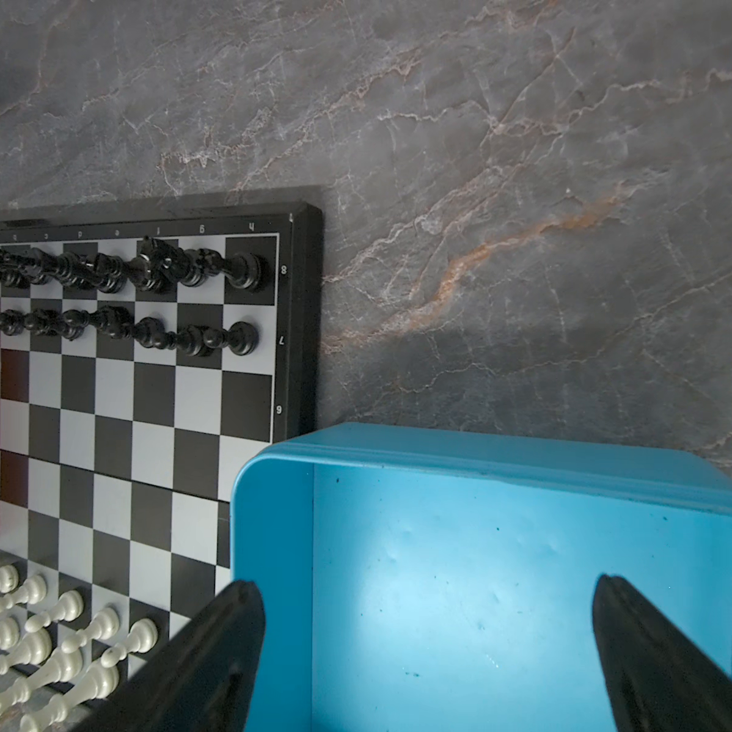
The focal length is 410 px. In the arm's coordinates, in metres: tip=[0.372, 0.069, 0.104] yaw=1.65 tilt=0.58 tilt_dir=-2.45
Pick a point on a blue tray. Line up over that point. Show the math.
Blue tray: at (424, 548)
Where the gripper would land: (494, 487)
Offset right in the picture ~ -0.033 m
Offset up in the picture ~ -0.031 m
Picture right, in the arm's axes = (cos(yaw), sin(yaw)) = (cos(1.65), sin(1.65)) = (-0.079, 0.997)
Picture up, in the arm's axes = (-sin(yaw), cos(yaw)) = (-0.997, -0.079)
Move = offset right * picture right + offset up * picture up = -0.033 * (-0.079, 0.997) + (-0.031) * (-0.997, -0.079) = (0.034, -0.030) m
Target = tip + move = (0.372, 0.069) + (0.034, -0.030) = (0.406, 0.039) m
Length of the move = sqrt(0.034**2 + (-0.030)**2) = 0.045 m
Lined up already (within 0.02 m)? 0.045 >= 0.02, so no
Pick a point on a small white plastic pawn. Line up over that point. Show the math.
Small white plastic pawn: at (0, 581)
Where the gripper would land: (494, 487)
Offset right in the picture ~ -0.317 m
Offset up in the picture ~ -0.082 m
Picture right, in the arm's axes = (cos(yaw), sin(yaw)) = (cos(1.65), sin(1.65)) = (-0.079, 0.997)
Picture up, in the arm's axes = (-sin(yaw), cos(yaw)) = (-0.997, -0.079)
Move = offset right * picture right + offset up * picture up = -0.317 * (-0.079, 0.997) + (-0.082) * (-0.997, -0.079) = (0.107, -0.310) m
Target = tip + move = (0.372, 0.069) + (0.107, -0.310) = (0.479, -0.241) m
Length of the move = sqrt(0.107**2 + (-0.310)**2) = 0.328 m
Lined up already (within 0.02 m)? 0.328 >= 0.02, so no
